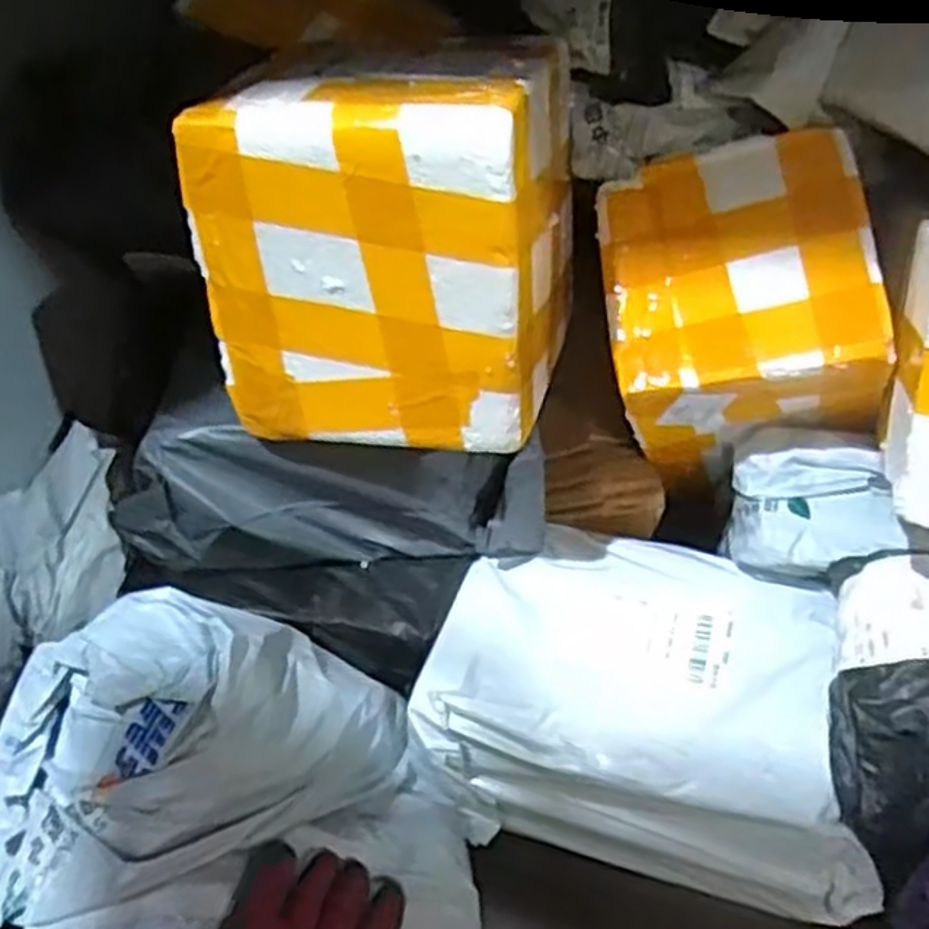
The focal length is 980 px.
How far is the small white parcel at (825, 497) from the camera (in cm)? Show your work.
Endpoints: (719, 546), (908, 546)
Physical size ≈ 13.2 cm
Size in the image = 908 - 719 = 189 px
Distance from the camera = focal length · physical size / size in the image = 980 · 13.2 / 189 = 68.4 cm
